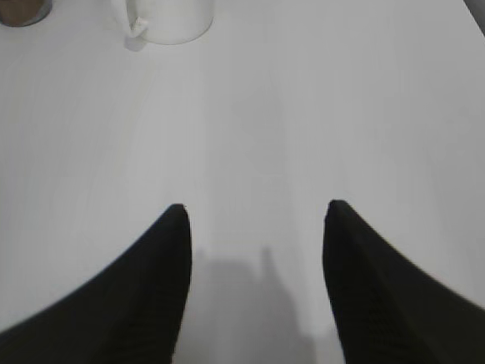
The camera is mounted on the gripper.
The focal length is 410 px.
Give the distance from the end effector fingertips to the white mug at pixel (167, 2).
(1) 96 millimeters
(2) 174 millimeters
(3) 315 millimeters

(3)

